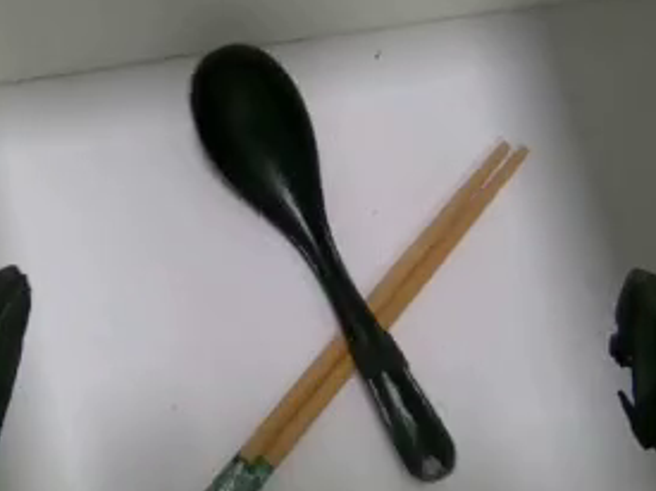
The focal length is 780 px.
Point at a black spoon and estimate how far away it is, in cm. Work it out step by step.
Position in the image: (244, 96)
Opposite edges: (222, 51), (400, 459)
Span in pixels = √((400 - 222)² + (459 - 51)²) = 445 px
Physical span ≈ 16.2 cm
Depth = focal length · physical span / span in pixels = 780 · 16.2 / 445 = 28.4 cm
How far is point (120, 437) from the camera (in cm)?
26.9
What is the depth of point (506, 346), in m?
0.292
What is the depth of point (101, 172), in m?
0.280
